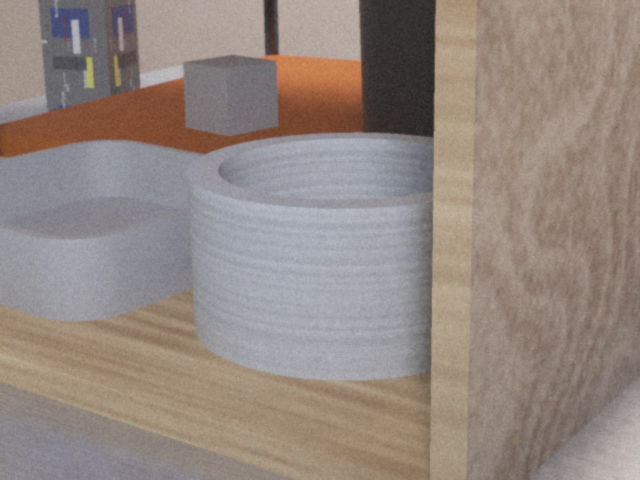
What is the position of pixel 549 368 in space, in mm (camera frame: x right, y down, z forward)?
(55, 31, 290)

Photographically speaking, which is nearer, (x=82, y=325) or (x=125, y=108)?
(x=82, y=325)

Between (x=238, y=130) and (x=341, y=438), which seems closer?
(x=341, y=438)

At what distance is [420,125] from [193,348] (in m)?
0.211

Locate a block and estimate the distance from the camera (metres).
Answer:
[230,94], 0.600 metres

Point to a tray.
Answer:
(90, 206)

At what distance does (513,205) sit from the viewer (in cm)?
25.9

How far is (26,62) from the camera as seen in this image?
463.0 cm

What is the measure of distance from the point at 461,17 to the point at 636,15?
0.085 m

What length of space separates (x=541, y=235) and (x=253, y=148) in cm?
13.0

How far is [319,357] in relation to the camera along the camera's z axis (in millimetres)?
323

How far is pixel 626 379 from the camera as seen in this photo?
13.30 inches

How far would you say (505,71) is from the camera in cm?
24.6

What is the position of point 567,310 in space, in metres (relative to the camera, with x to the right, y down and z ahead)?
(0.060, 0.017, 0.294)

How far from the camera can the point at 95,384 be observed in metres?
0.326

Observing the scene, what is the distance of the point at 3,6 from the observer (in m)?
4.612

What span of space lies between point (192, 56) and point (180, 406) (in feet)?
13.180

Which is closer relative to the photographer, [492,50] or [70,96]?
[492,50]

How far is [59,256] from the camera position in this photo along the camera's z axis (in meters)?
0.365
